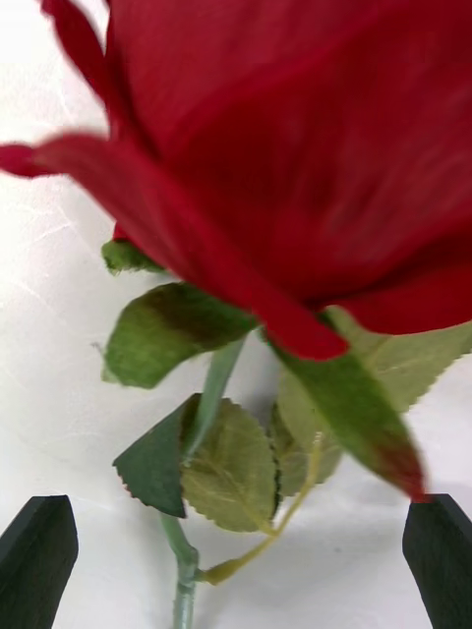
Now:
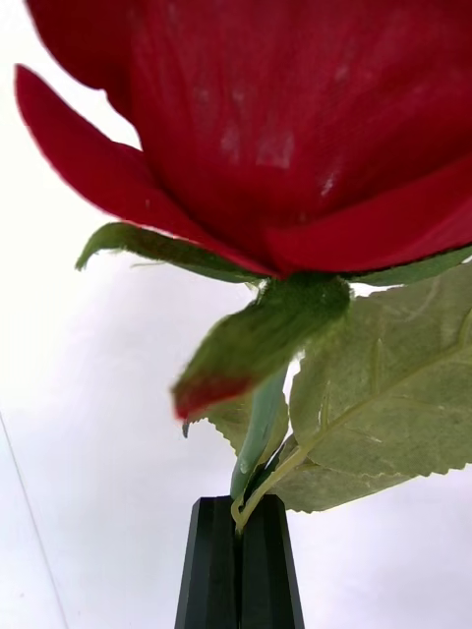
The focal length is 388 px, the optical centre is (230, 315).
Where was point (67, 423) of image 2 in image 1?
out of view
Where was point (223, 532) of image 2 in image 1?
moved
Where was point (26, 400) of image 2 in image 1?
out of view
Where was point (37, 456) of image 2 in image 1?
out of view
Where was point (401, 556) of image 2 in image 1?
out of view
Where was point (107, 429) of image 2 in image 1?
[30, 337]
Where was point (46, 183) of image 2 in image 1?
out of view
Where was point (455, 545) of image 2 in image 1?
out of view
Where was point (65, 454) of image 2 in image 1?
out of view
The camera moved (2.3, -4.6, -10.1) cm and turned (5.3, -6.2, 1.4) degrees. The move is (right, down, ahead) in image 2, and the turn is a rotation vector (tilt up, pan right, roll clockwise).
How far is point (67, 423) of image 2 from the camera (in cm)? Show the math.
Same point in image 1: out of view, so can't triangulate
Estimated depth ≈ 22.6 cm
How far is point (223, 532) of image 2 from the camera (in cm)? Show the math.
Same point in image 1: it moved, so can't triangulate
Estimated depth ≈ 8.9 cm
